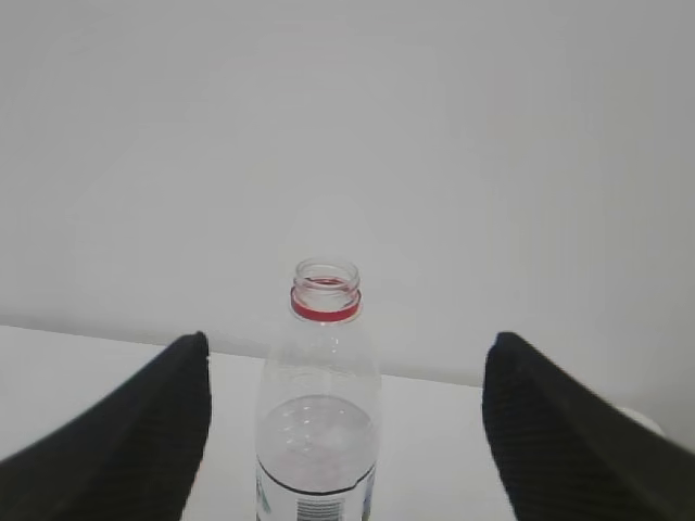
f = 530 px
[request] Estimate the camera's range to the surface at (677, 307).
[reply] 46.2 cm
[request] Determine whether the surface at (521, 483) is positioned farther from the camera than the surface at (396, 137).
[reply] no
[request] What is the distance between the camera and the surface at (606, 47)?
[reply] 38.5 cm
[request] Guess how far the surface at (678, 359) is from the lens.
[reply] 48.2 cm
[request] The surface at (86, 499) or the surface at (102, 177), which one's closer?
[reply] the surface at (86, 499)
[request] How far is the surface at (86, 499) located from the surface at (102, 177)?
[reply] 46.7 cm
